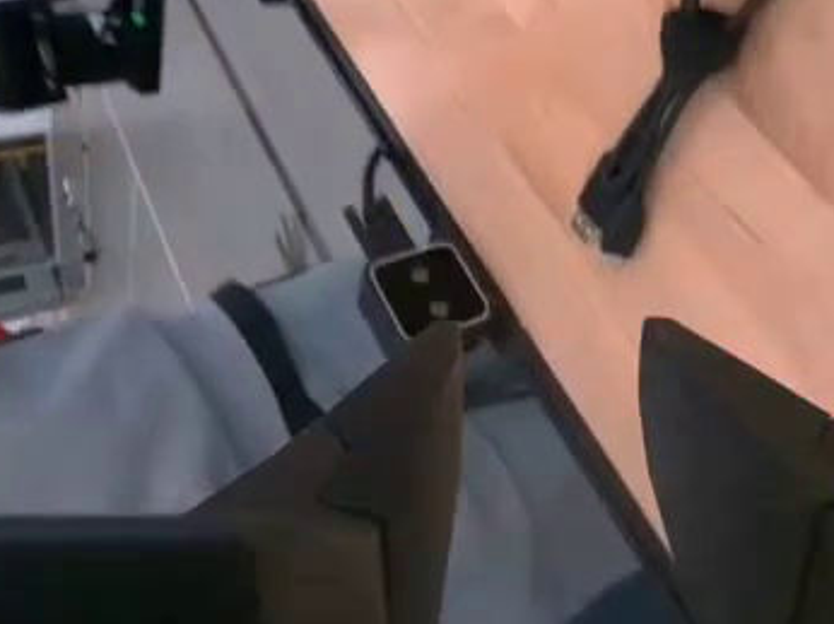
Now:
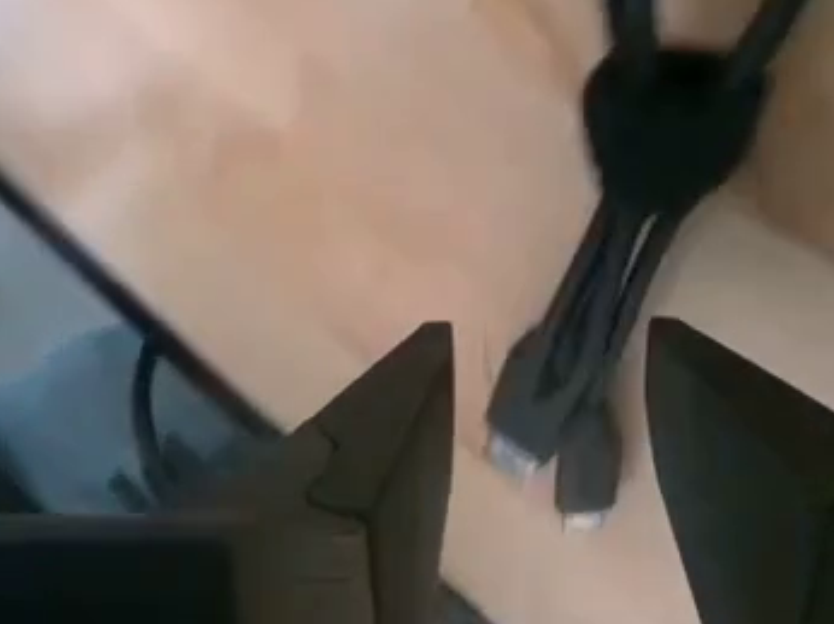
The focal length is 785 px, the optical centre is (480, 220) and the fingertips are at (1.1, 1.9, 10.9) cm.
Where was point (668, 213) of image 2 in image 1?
[688, 83]
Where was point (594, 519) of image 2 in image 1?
[619, 259]
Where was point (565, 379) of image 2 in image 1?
[623, 169]
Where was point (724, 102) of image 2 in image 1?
[721, 33]
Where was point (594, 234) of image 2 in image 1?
[654, 92]
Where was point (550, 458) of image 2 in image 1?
[605, 227]
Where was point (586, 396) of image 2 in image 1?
[633, 183]
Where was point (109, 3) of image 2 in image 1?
out of view
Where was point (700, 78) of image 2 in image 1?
[715, 22]
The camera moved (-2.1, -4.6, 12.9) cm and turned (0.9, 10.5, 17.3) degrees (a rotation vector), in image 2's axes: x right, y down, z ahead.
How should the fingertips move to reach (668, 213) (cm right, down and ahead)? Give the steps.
Same point in image 1: (688, 83)
Lens distortion: small
With the camera's turn undone = (688, 83) rotated by (-0.9, -10.5, -17.3) degrees = (495, 66)
Disparity in x = 495 - 668 = -173 px
Pixels from centre = 495 - 480 = 15 px
Depth = (focal length · move right - pixels from centre · move ahead) / disparity = (785 · (-2.1) - 15 · 12.9) / (-173) = (-1648.5 - 193.5) / (-173) = -1842 / (-173) = 10.6 cm
Right of the camera = (x - centre x) · depth / focal length = (668 - 480) · 10.6 / 785 = 2.5 cm
Down from the camera = (y - centre y) · depth / focal length = (213 - 220) · 10.6 / 785 = -0.1 cm
From the fingertips = (right, down, depth) - fingertips = (2.5, -0.1, 10.6) - (1.1, 1.9, 10.9) = (1.4, -2.0, -0.3) cm
Would the fingertips close on that exact spot? no
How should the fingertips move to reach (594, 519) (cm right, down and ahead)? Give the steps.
Same point in image 1: (619, 259)
Lens distortion: small
With the camera's turn undone = (619, 259) rotated by (-0.9, -10.5, -17.3) degrees = (483, 249)
Disparity in y = 249 - 519 = -270 px
Pixels from centre = 249 - 220 = 29 px
Depth = (focal length · move down - pixels from centre · move ahead) / disparity = (785 · (-4.6) - 29 · 12.9) / (-270) = (-3611 - 374.1) / (-270) = -3985.1 / (-270) = 14.8 cm
Right of the camera = (x - centre x) · depth / focal length = (594 - 480) · 14.8 / 785 = 2.1 cm
Down from the camera = (y - centre y) · depth / focal length = (519 - 220) · 14.8 / 785 = 5.6 cm
From the fingertips = (right, down, depth) - fingertips = (2.1, 5.6, 14.8) - (1.1, 1.9, 10.9) = (1.0, 3.7, 3.9) cm
Would the fingertips close on that exact spot? no
